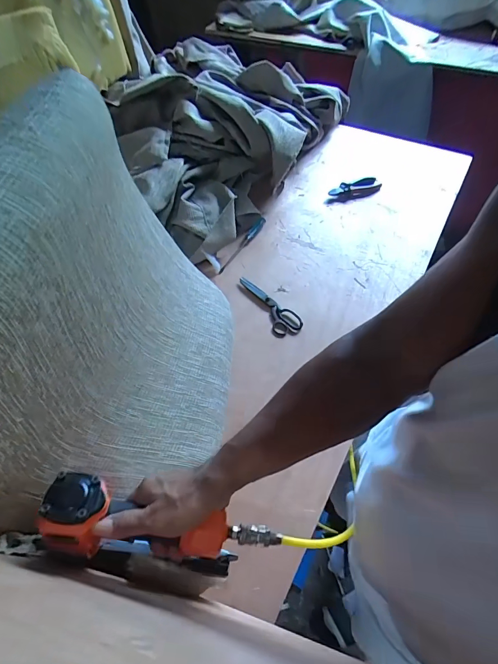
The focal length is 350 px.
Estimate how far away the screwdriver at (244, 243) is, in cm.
90.7
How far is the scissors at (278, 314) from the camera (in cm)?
80.6
